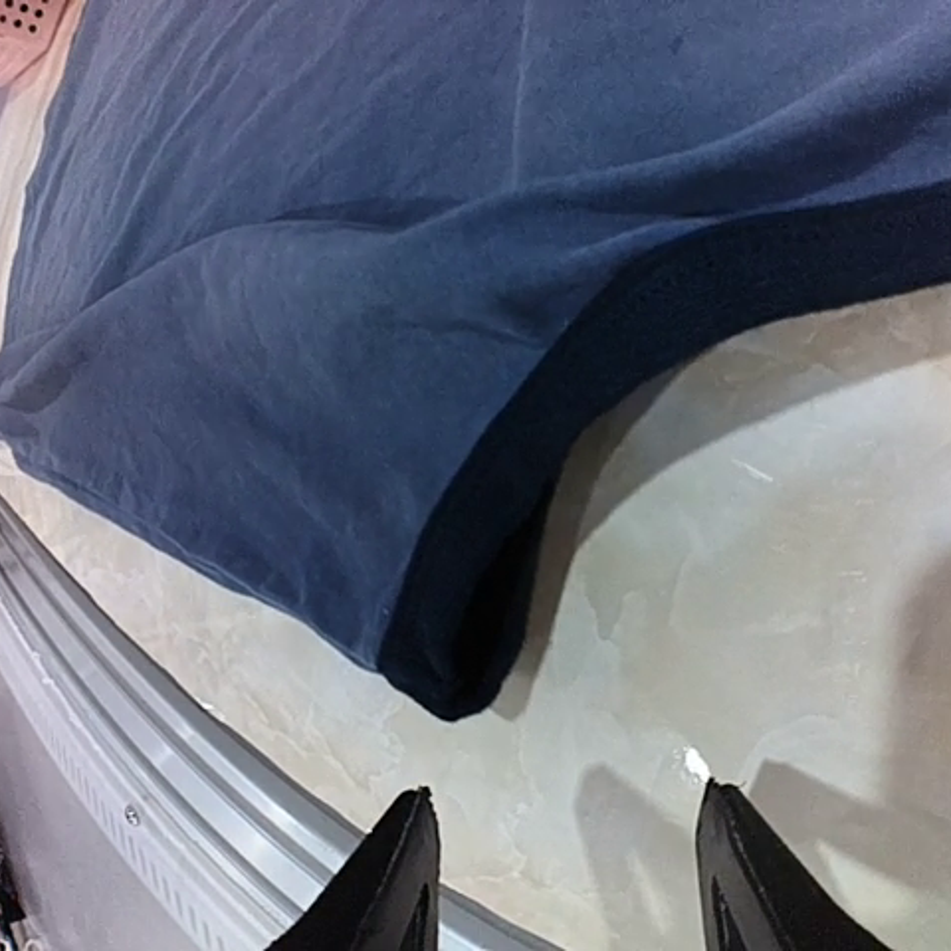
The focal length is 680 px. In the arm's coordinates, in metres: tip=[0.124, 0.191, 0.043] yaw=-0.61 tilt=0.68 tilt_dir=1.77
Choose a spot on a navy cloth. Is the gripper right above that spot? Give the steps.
Navy cloth: at (351, 248)
Spot straight below the gripper: (660, 744)
Offset right in the image ≈ -0.063 m
Offset up in the image ≈ 0.106 m
Image right, in the arm's axes = (cos(yaw), sin(yaw)) = (cos(-0.61), sin(-0.61)) = (0.820, -0.573)
Image up, in the arm's axes = (-sin(yaw), cos(yaw)) = (0.573, 0.820)
Move = offset right × image right + offset up × image up = -0.063 × (0.820, -0.573) + 0.106 × (0.573, 0.820) = (0.009, 0.123) m
Target = tip + move = (0.124, 0.191) + (0.009, 0.123) = (0.133, 0.314) m
Distance to move = √(0.009² + 0.123²) = 0.123 m
Lined up (within 0.02 m)? 0.123 ≥ 0.02, so no
